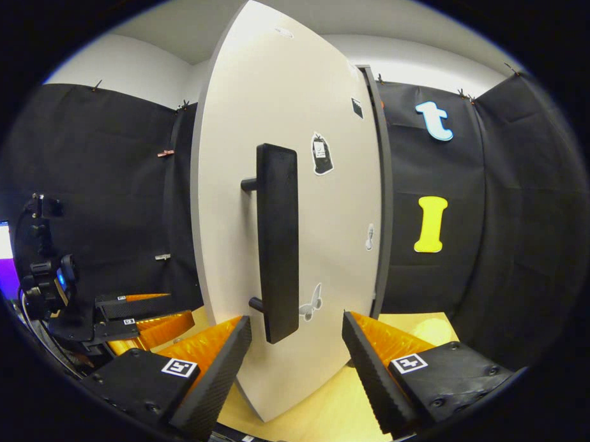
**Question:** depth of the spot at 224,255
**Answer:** 12.8 centimeters or so.

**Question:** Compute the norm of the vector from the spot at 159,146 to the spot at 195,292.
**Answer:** Best guess: 96.9 centimeters.

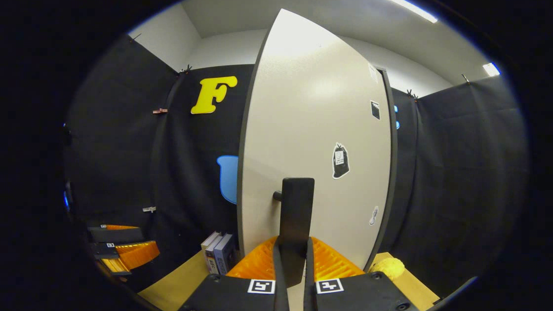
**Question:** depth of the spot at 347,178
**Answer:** 22.7 centimeters or so.

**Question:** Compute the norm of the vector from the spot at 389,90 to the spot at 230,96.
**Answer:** Best guess: 79.0 centimeters.

